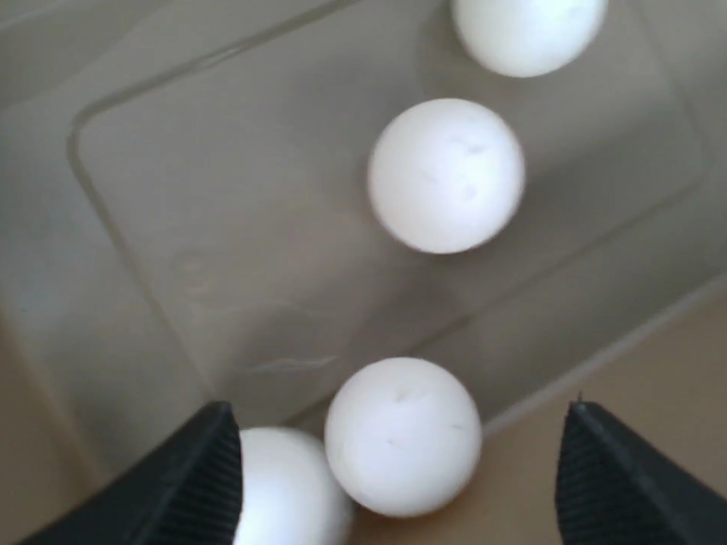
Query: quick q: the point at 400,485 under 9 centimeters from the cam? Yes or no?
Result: No.
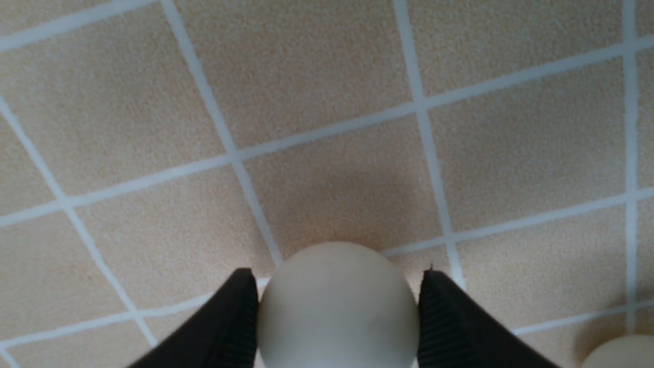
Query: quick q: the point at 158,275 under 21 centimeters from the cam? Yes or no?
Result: Yes.
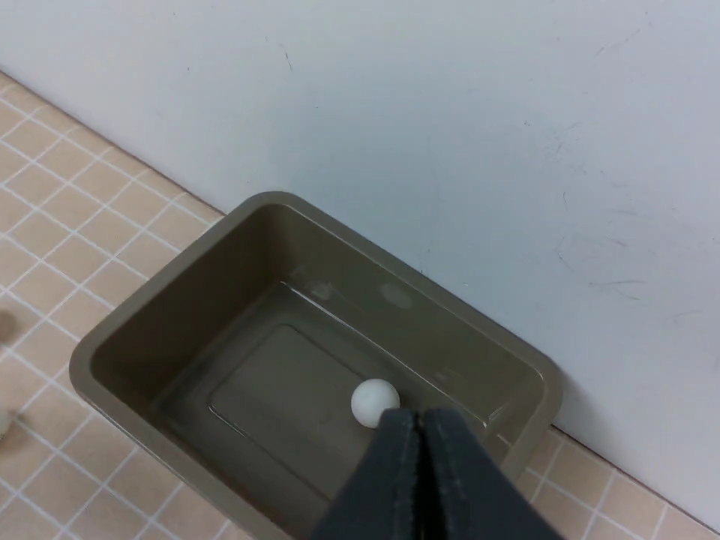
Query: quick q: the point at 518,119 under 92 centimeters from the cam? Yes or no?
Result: Yes.
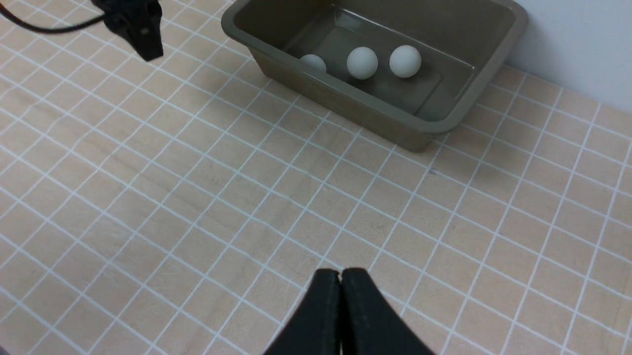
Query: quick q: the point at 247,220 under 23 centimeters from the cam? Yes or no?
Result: No.
